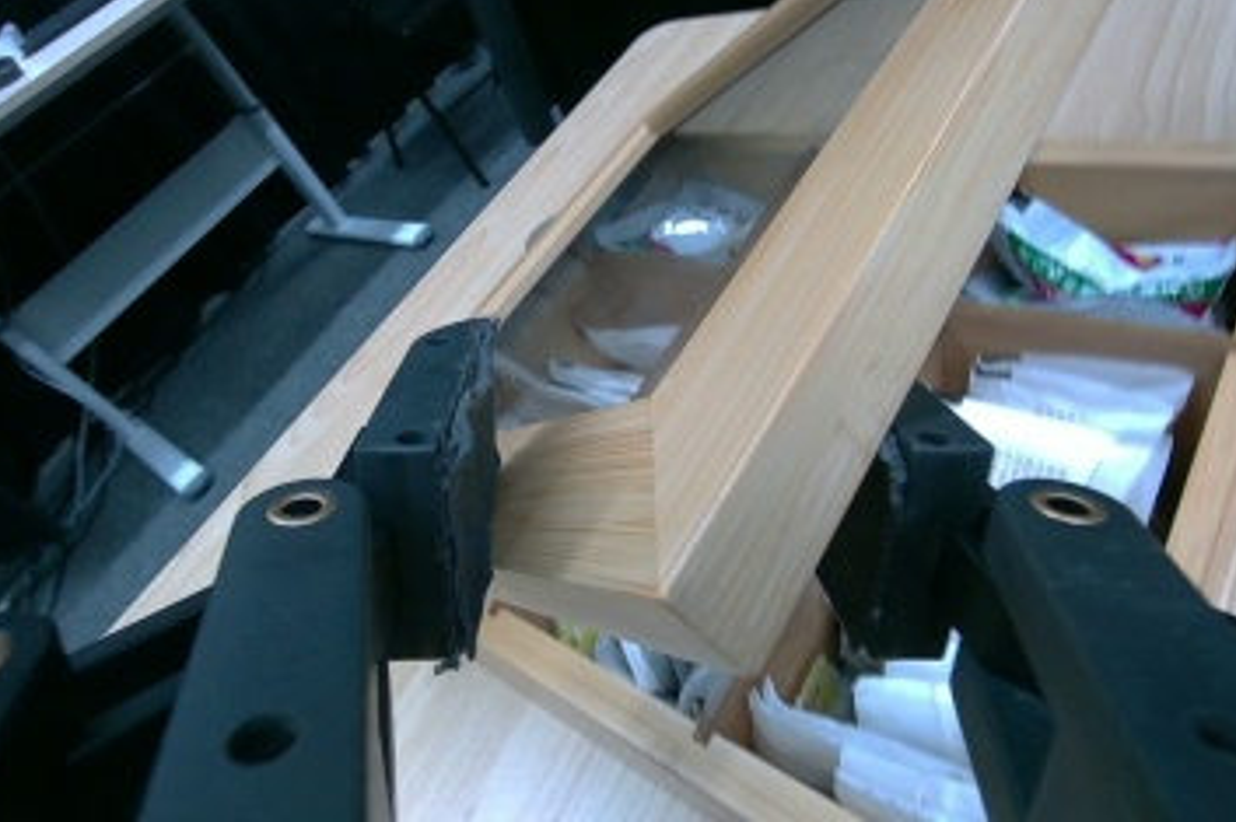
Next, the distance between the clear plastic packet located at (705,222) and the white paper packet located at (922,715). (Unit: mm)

208

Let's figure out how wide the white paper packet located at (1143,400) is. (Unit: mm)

17

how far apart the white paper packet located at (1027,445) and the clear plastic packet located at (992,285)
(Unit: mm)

51

